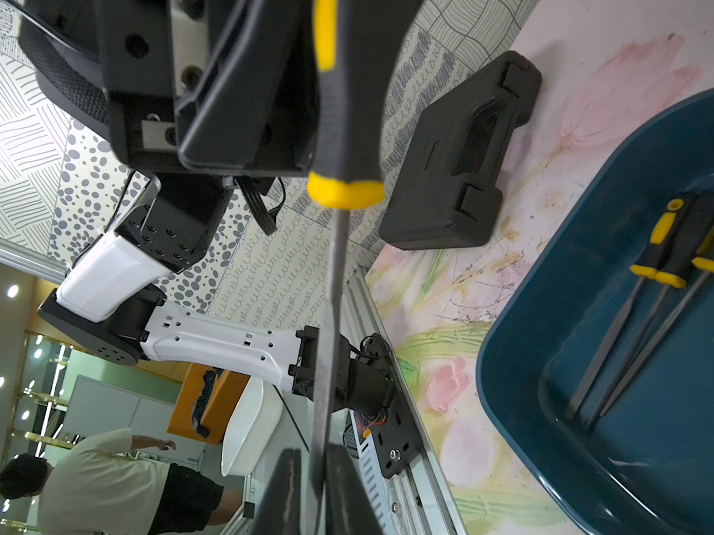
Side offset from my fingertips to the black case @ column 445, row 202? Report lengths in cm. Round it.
17cm to the right
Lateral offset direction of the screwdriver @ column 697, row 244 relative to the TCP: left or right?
right
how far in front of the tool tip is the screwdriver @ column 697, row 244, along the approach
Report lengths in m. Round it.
roughly 0.14m
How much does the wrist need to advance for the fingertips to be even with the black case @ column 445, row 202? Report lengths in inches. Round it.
roughly 14in
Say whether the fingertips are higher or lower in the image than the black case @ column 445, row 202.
lower
